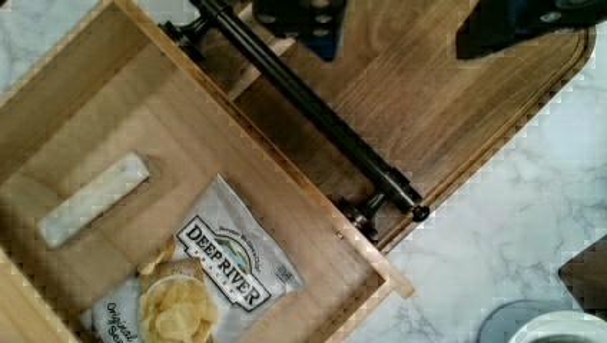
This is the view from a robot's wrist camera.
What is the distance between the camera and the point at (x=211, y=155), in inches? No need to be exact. 17 inches, roughly.
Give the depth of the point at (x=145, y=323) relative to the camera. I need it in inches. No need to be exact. The depth is 14 inches.
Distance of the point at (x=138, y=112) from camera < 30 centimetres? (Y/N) N.
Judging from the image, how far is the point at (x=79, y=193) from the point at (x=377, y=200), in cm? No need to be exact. That's roughly 27 centimetres.
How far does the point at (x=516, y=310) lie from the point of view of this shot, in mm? 420 millimetres, roughly.
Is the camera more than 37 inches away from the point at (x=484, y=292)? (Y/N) N.
